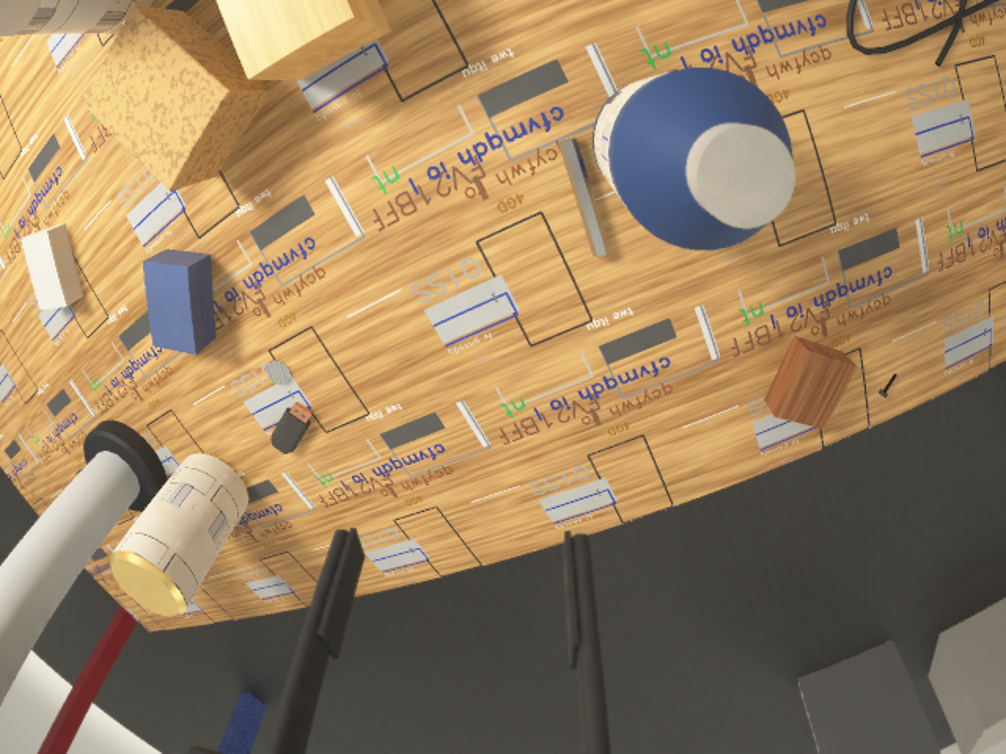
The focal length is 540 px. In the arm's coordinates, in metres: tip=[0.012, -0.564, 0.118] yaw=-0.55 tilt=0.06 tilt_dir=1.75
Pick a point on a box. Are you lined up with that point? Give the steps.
Box: pixel (173, 96)
Going straight down, the gripper lands at: (517, 265)
Gap right in the image ~ -0.171 m
Gap up in the image ~ 0.117 m
Image right, in the arm's axes = (cos(yaw), sin(yaw)) = (cos(-0.55), sin(-0.55)) = (0.853, -0.523)
Image up, in the arm's axes = (-sin(yaw), cos(yaw)) = (0.523, 0.853)
Move = gap right * image right + gap up * image up = -0.171 * (0.853, -0.523) + 0.117 * (0.523, 0.853) = (-0.085, 0.189) m
Goal = tip + move = (0.012, -0.564) + (-0.085, 0.189) = (-0.073, -0.375) m
Length of the move = sqrt((-0.085)**2 + 0.189**2) = 0.207 m
Lined up (within 0.02 m)? 0.207 >= 0.02, so no
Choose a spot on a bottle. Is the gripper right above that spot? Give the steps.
Bottle: pixel (714, 167)
Going straight down, the gripper lands at: (517, 265)
Gap right in the image ~ 0.066 m
Gap up in the image ~ 0.073 m
Image right, in the arm's axes = (cos(yaw), sin(yaw)) = (cos(-0.55), sin(-0.55)) = (0.853, -0.523)
Image up, in the arm's axes = (-sin(yaw), cos(yaw)) = (0.523, 0.853)
Move = gap right * image right + gap up * image up = 0.066 * (0.853, -0.523) + 0.073 * (0.523, 0.853) = (0.094, 0.028) m
Goal = tip + move = (0.012, -0.564) + (0.094, 0.028) = (0.106, -0.536) m
Length of the move = sqrt(0.094**2 + 0.028**2) = 0.098 m
Lined up (within 0.02 m)? 0.098 >= 0.02, so no
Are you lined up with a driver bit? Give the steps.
Driver bit: pixel (583, 197)
Going straight down, the gripper lands at: (517, 265)
Gap right in the image ~ 0.036 m
Gap up in the image ~ 0.040 m
Image right, in the arm's axes = (cos(yaw), sin(yaw)) = (cos(-0.55), sin(-0.55)) = (0.853, -0.523)
Image up, in the arm's axes = (-sin(yaw), cos(yaw)) = (0.523, 0.853)
Move = gap right * image right + gap up * image up = 0.036 * (0.853, -0.523) + 0.040 * (0.523, 0.853) = (0.052, 0.015) m
Goal = tip + move = (0.012, -0.564) + (0.052, 0.015) = (0.064, -0.549) m
Length of the move = sqrt(0.052**2 + 0.015**2) = 0.054 m
Lined up (within 0.02 m)? 0.054 >= 0.02, so no
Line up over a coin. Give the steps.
Coin: pixel (279, 373)
Going straight down, the gripper lands at: (517, 265)
Gap right in the image ~ -0.162 m
Gap up in the image ~ -0.068 m
Image right, in the arm's axes = (cos(yaw), sin(yaw)) = (cos(-0.55), sin(-0.55)) = (0.853, -0.523)
Image up, in the arm's axes = (-sin(yaw), cos(yaw)) = (0.523, 0.853)
Move = gap right * image right + gap up * image up = -0.162 * (0.853, -0.523) + (-0.068) * (0.523, 0.853) = (-0.174, 0.027) m
Goal = tip + move = (0.012, -0.564) + (-0.174, 0.027) = (-0.162, -0.537) m
Length of the move = sqrt((-0.174)**2 + 0.027**2) = 0.176 m
Lined up before moving (within 0.02 m)? 0.176 >= 0.02, so no
